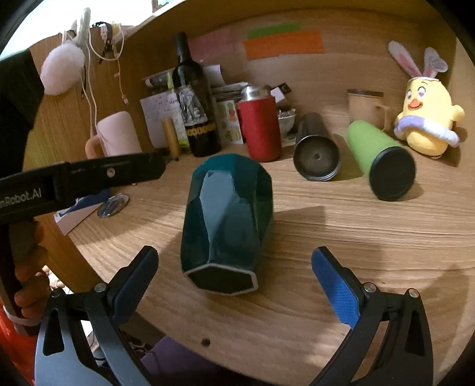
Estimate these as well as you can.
[request] What gripper opening do I need for the red flask located at (x=261, y=131)? I need it in centimeters. Roughly is fine.
[reply] approx. 6 centimetres
[request] Which lies at a shorter distance from the camera: the black flask located at (x=318, y=151) or the pink mug located at (x=119, y=137)?
[reply] the black flask
[request] How wide do my fingers need to spread to hold the dark teal faceted cup located at (x=229, y=220)? I need it in centimeters. Roughly is fine.
[reply] approx. 5 centimetres
[request] farther from camera: the dark teal faceted cup located at (x=229, y=220) or the green flask located at (x=383, y=160)?
[reply] the green flask
[request] Distance from the wine bottle located at (x=193, y=101) to the dark teal faceted cup located at (x=229, y=220)? I need it in centimeters. Roughly is fine.
[reply] approx. 32 centimetres
[request] Please compare the red flask located at (x=261, y=131) and the wine bottle located at (x=193, y=101) and say which is nearer to the camera.
[reply] the red flask
